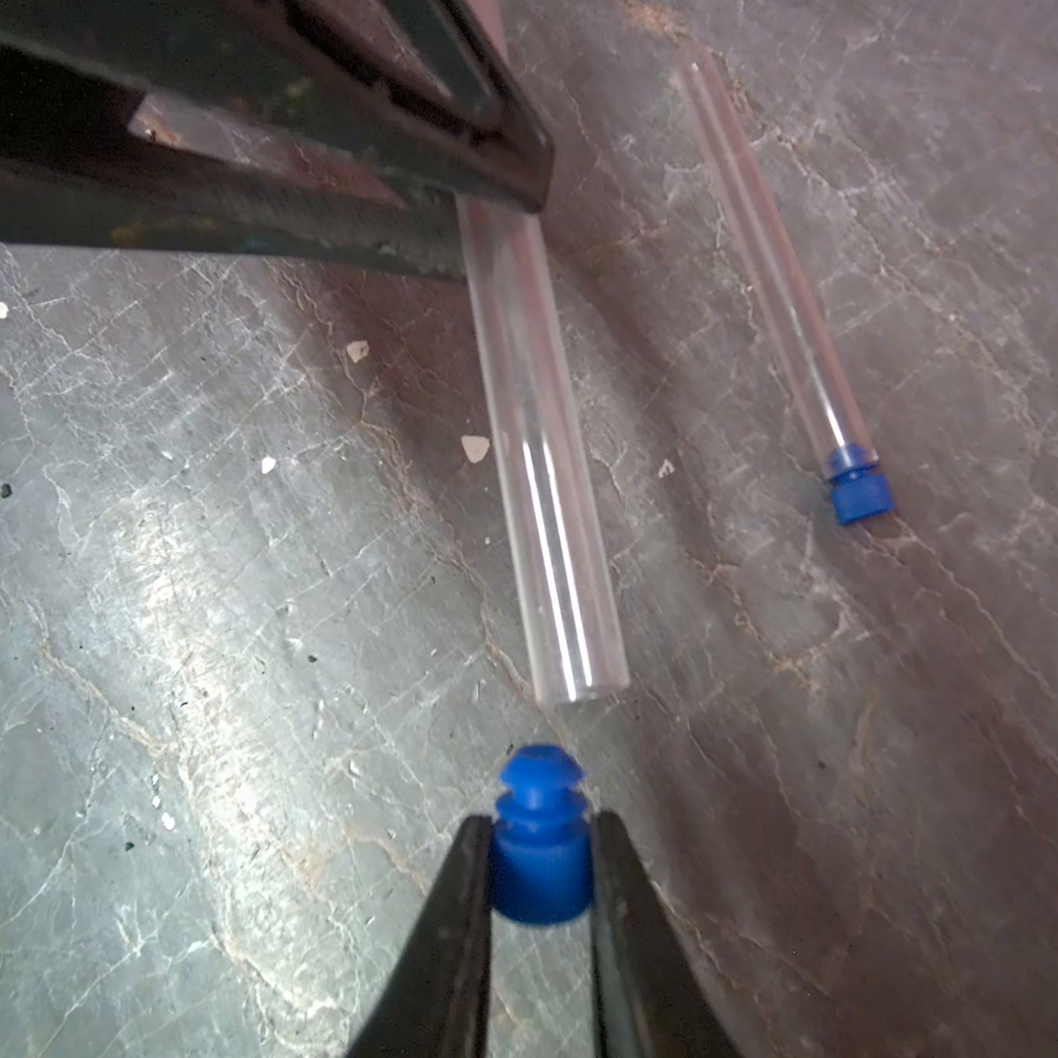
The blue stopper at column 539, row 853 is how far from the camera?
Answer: 87 millimetres.
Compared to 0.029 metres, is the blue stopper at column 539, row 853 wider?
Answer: Nope.
